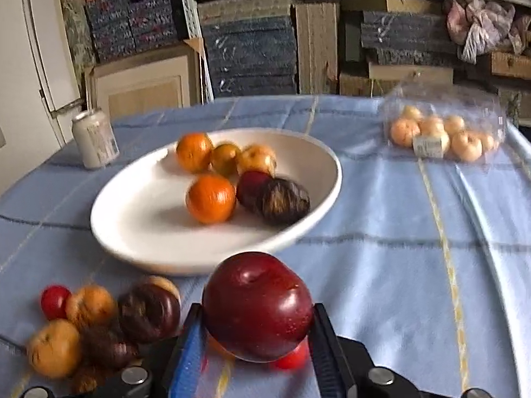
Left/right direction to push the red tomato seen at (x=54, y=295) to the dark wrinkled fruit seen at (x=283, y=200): right.
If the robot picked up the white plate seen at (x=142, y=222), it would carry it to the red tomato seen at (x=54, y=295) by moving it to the left in the frame.
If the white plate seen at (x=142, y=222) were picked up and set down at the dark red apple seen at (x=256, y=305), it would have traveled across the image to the right.
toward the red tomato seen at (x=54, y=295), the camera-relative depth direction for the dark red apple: farther
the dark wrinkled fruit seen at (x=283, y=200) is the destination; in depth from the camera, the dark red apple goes farther
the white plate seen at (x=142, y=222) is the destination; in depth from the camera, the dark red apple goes farther
